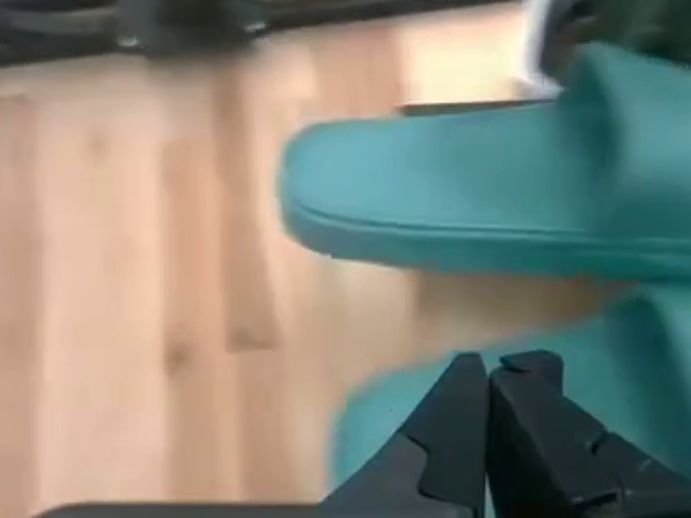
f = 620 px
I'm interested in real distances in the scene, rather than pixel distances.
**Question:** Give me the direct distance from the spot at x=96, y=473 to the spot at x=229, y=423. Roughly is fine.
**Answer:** ~9 cm

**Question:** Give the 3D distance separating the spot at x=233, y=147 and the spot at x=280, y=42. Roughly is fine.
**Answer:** ~12 cm

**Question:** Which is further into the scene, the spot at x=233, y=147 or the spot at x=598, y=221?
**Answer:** the spot at x=233, y=147

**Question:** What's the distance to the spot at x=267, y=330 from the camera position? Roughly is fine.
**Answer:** ~46 cm

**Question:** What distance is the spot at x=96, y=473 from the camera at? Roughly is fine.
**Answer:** ~43 cm

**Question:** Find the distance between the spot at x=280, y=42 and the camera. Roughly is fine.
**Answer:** ~57 cm

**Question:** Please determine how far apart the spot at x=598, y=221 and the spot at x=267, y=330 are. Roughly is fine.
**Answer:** ~29 cm

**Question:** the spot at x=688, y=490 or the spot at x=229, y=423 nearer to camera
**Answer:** the spot at x=688, y=490

